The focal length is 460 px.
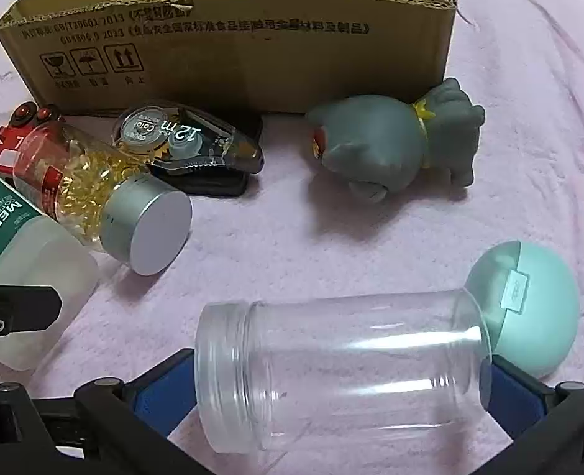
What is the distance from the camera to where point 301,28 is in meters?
0.191

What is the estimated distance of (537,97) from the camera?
0.793ft

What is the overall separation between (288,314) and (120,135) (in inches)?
6.12

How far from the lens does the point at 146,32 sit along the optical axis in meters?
0.206

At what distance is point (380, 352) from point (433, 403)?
0.066ft

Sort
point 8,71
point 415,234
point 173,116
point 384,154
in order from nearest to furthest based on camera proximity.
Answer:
point 384,154, point 415,234, point 173,116, point 8,71

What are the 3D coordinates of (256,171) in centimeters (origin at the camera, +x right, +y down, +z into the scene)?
(-1.7, -3.0, 21.4)

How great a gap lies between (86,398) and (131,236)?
10.0 centimetres

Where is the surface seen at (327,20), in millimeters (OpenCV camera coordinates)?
(14, -94, 184)

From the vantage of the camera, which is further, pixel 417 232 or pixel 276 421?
pixel 417 232

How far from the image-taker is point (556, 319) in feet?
0.514

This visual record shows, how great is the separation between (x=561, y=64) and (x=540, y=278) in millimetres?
179

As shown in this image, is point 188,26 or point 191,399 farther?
point 188,26

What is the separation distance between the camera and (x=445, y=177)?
8.59 inches

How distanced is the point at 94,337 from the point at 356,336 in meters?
0.130

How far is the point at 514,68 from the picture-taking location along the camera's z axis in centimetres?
25.6

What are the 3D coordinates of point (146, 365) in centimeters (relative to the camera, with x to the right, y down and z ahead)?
(-6.2, 5.3, 18.4)

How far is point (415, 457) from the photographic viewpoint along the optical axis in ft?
0.509

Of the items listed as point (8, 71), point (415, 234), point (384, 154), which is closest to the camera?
point (384, 154)

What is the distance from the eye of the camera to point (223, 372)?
0.379 feet

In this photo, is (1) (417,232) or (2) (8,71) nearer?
(1) (417,232)

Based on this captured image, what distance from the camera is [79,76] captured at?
23.8cm

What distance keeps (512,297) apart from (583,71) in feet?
0.635
